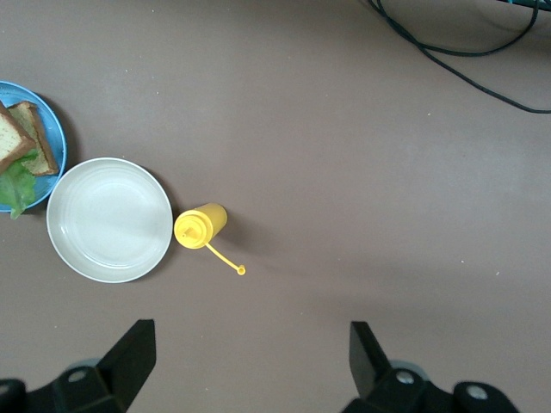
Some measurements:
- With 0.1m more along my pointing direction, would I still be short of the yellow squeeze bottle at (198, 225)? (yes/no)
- Yes.
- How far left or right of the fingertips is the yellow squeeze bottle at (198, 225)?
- Left by 81mm.
